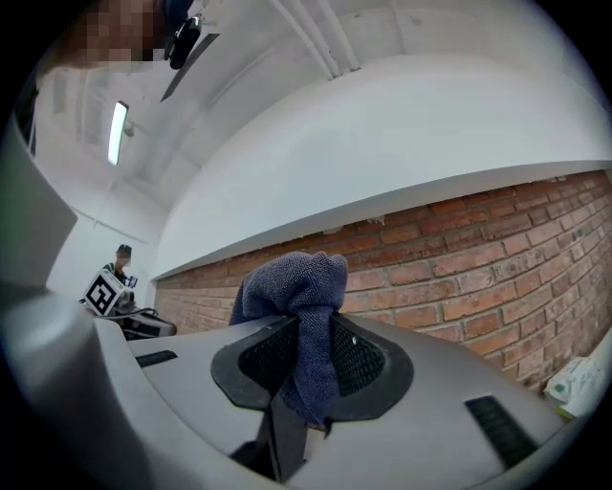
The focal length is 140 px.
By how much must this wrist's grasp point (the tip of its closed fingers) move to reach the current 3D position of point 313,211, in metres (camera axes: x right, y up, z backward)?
(0.012, 0.135, -0.262)

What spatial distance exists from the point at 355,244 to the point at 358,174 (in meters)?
0.207

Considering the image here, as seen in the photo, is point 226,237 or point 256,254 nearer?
point 226,237

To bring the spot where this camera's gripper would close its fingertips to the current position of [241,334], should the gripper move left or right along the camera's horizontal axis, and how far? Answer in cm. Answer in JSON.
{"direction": "left", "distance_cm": 3.1}

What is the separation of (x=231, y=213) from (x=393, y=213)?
2.026 ft

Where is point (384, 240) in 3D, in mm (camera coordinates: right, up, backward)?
(216, 8, -397)

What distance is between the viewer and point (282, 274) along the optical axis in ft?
0.323

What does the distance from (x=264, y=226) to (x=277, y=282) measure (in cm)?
37.8

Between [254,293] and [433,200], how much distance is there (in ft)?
1.463

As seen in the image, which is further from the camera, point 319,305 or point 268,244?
point 268,244

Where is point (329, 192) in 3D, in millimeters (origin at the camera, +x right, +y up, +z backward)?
(47, 130, -357)

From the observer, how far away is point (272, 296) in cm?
9.7

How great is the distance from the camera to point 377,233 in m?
0.415

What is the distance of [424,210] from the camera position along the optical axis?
1.187 ft

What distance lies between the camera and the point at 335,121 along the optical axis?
0.443 meters

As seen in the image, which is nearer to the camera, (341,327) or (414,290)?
(341,327)

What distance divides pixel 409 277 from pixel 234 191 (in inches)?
30.37

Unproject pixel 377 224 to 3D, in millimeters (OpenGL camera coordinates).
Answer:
(205, 59, -424)

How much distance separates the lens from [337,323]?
8.7cm

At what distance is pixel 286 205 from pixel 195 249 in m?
0.678

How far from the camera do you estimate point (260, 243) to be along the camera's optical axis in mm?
528

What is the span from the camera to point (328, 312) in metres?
0.095

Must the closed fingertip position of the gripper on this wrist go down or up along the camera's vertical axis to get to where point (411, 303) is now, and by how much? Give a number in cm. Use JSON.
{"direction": "down", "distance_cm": 10.1}

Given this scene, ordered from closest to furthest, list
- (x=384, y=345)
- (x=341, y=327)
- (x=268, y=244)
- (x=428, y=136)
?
(x=384, y=345), (x=341, y=327), (x=428, y=136), (x=268, y=244)

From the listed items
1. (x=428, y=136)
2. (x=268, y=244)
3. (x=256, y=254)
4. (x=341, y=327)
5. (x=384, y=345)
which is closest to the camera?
(x=384, y=345)

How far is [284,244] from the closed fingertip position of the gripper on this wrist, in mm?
485

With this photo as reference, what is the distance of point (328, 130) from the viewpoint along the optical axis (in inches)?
17.05
